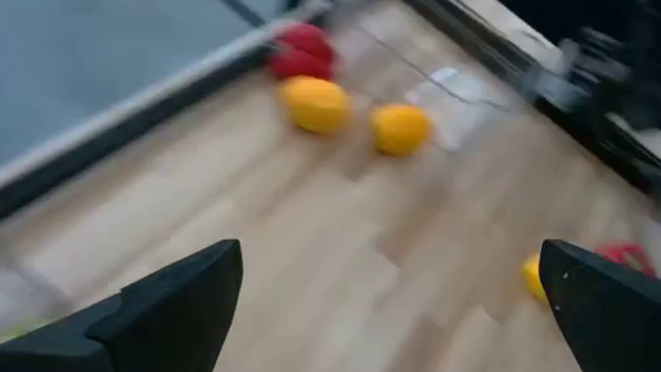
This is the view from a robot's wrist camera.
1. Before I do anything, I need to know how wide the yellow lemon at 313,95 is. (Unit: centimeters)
7.6 centimetres
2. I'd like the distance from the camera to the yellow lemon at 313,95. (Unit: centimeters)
44.6 centimetres
